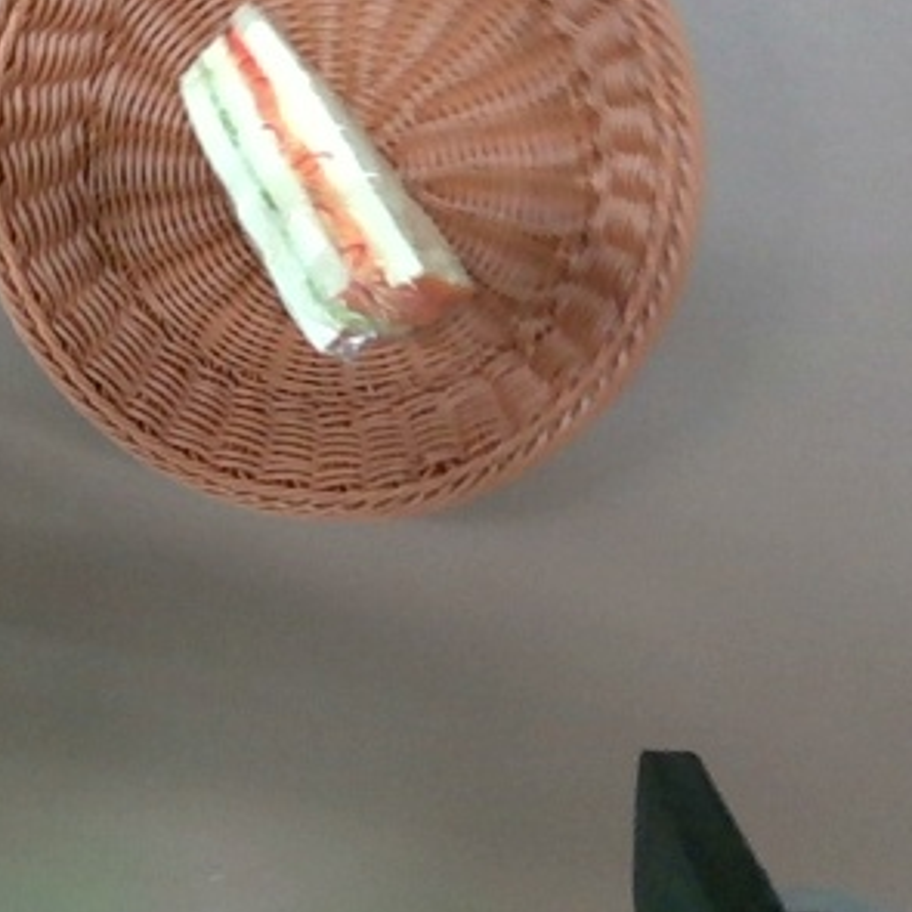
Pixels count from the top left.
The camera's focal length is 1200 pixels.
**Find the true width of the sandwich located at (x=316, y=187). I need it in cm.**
5.7 centimetres.

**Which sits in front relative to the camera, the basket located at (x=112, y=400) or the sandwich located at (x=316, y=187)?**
The sandwich.

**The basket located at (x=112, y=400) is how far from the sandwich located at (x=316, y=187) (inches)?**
5.9 inches.

